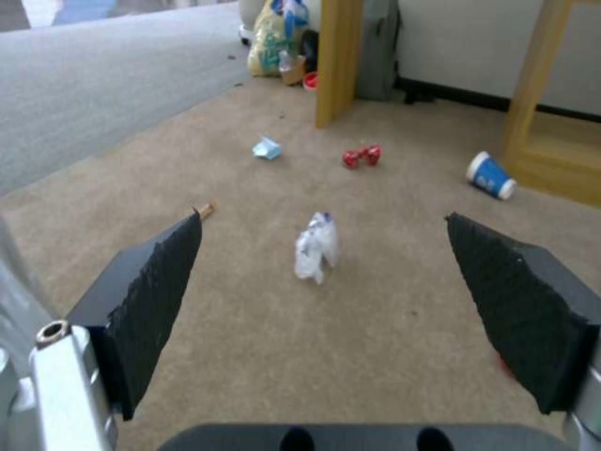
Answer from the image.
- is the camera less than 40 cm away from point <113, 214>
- No.
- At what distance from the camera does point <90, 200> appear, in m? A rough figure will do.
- 0.83 m.
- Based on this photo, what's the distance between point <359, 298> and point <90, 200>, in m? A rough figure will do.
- 0.75 m.
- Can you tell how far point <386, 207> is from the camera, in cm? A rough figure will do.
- 84 cm.
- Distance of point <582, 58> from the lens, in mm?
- 1217 mm.
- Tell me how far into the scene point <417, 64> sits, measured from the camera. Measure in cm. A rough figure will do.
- 152 cm.
